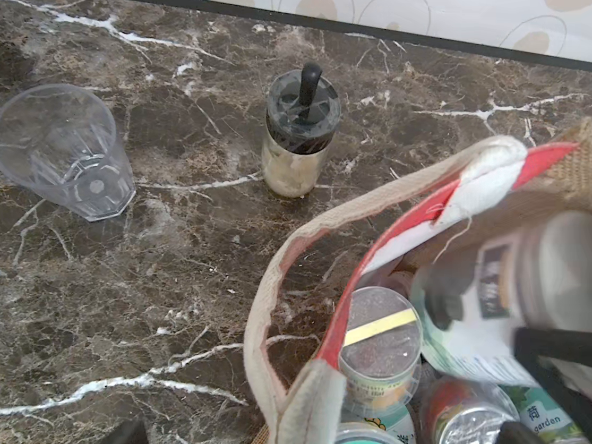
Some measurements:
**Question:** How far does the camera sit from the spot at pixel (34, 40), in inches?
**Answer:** Maybe 16.1 in.

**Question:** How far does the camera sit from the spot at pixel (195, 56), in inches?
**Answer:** Maybe 17.0 in.

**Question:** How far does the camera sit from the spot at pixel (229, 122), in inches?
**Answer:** Maybe 16.1 in.

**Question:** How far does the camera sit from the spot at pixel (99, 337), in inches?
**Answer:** Maybe 12.7 in.

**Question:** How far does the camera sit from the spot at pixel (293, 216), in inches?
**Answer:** Maybe 15.1 in.

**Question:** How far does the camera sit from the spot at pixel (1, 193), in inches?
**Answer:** Maybe 13.9 in.

